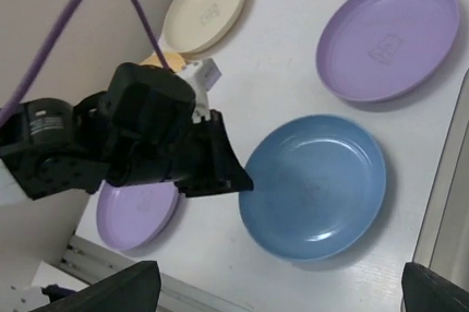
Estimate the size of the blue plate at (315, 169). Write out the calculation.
Physical size: about 19.6 cm
Edges: (312, 116), (312, 260)
Apparent size = 260 - 116 = 144 px
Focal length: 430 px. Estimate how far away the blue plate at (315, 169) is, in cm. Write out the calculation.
Distance from the camera = focal length * physical size / apparent size = 430 * 19.6 / 144 = 58.5 cm
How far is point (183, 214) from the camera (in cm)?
69.3
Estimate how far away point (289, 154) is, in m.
0.600
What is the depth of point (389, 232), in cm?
50.6
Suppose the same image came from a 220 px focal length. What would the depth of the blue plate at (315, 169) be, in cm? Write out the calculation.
Distance from the camera = focal length * physical size / apparent size = 220 * 19.6 / 144 = 29.9 cm
